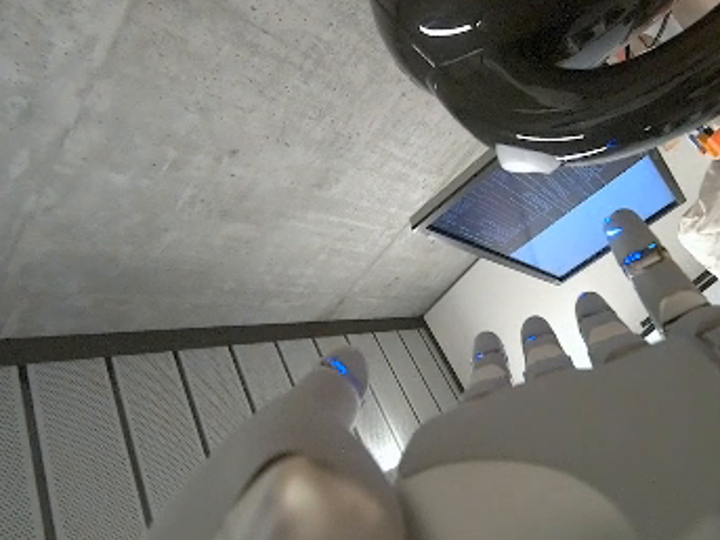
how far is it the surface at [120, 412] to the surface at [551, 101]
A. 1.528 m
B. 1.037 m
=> A
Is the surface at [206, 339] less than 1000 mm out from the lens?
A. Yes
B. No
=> B
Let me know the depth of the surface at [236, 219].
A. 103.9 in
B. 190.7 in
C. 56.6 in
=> C
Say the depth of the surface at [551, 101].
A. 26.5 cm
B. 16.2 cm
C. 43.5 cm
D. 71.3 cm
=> B
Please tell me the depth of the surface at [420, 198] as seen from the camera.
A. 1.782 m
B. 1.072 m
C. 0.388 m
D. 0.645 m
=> A
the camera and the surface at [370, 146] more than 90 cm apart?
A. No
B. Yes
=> B
